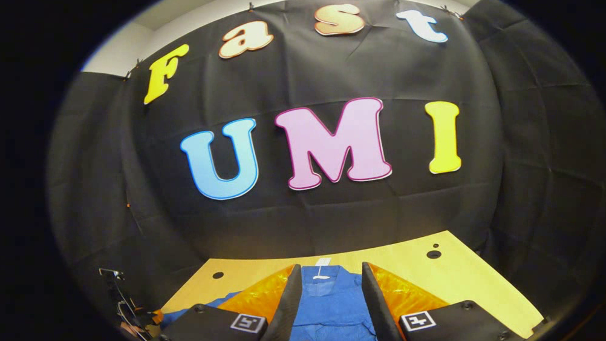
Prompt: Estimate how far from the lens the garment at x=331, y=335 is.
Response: 27.4 centimeters

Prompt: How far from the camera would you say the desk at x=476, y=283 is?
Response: 27.8 centimeters

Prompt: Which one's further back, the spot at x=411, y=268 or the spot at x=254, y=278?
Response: The spot at x=254, y=278

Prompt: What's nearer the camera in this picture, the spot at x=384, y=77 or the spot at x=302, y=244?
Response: The spot at x=384, y=77

